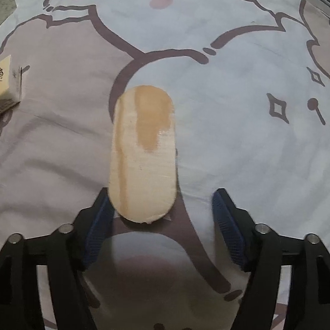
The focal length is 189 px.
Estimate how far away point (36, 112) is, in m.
0.133
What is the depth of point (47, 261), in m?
0.052
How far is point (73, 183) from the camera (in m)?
0.119
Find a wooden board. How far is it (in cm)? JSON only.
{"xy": [143, 152], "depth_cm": 10.7}
